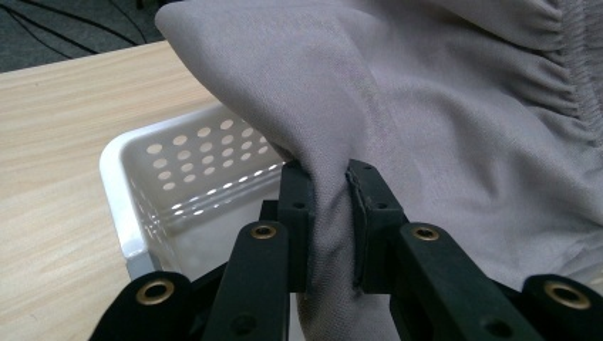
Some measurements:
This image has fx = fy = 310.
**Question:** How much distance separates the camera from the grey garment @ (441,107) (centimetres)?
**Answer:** 16.3 cm.

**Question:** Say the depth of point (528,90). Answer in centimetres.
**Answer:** 16.0 cm.

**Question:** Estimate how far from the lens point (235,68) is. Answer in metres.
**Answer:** 0.096 m.

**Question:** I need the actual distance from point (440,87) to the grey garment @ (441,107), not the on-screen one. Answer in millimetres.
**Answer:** 12 mm.

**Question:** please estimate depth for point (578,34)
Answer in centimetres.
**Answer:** 13.7 cm.

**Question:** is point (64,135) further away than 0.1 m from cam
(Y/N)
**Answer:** Y.

